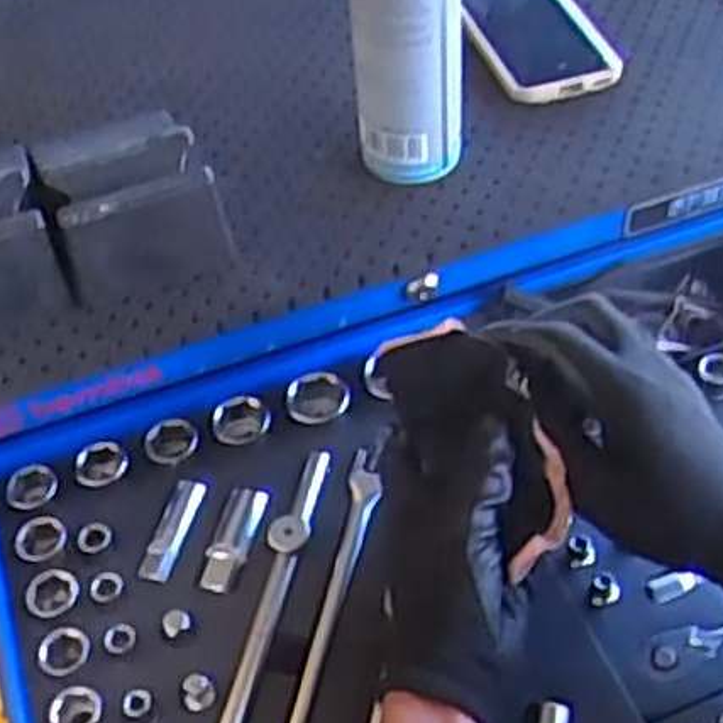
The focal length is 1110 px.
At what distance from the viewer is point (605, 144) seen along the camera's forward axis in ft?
2.361

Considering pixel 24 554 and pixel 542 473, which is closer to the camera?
pixel 542 473

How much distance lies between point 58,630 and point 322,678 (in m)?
0.144

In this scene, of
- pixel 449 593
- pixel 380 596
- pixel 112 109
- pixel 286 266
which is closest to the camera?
pixel 449 593

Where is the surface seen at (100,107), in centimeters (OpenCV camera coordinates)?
(-18.5, -18.0, 77.7)

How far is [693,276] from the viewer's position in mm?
740

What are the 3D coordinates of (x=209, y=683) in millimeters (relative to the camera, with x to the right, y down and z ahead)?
(-78, 165, 574)

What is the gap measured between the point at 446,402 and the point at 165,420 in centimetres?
19.6

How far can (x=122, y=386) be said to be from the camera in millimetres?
646

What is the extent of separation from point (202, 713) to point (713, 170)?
0.448 m

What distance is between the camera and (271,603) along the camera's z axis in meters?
0.605

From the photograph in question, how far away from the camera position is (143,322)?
0.638 metres

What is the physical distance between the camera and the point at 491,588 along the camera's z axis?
531mm

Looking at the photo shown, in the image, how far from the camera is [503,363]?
22.19 inches

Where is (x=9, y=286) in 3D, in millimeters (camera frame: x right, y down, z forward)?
(-199, -42, 623)

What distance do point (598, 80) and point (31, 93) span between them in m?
0.398

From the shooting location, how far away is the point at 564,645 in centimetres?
58.7

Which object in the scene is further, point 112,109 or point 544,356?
point 112,109

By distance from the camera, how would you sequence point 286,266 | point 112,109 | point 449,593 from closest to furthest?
1. point 449,593
2. point 286,266
3. point 112,109

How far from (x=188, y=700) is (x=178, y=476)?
0.469 ft

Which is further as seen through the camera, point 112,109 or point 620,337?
point 112,109

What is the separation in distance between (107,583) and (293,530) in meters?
0.106

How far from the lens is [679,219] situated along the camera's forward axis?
0.719m
